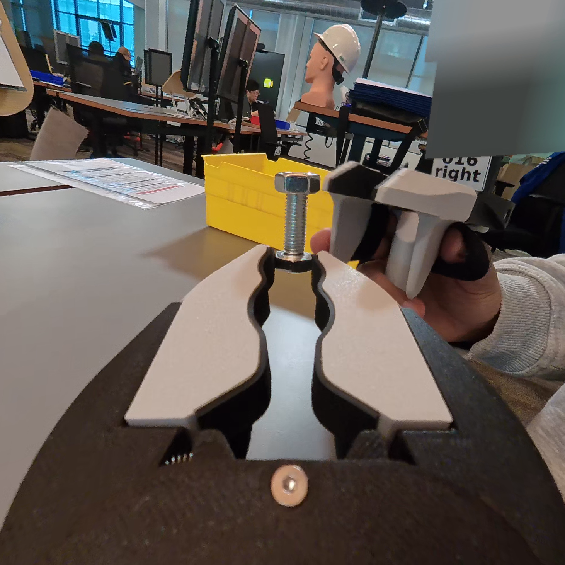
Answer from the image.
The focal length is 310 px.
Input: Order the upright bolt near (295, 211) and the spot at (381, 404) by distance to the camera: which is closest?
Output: the spot at (381, 404)
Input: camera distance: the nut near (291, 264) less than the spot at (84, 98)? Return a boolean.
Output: true
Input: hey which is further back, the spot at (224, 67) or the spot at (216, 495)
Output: the spot at (224, 67)
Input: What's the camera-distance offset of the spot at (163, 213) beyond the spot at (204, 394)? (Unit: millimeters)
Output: 439 mm
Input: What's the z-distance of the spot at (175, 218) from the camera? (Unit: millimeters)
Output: 498 mm
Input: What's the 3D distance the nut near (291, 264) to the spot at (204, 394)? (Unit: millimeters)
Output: 76 mm
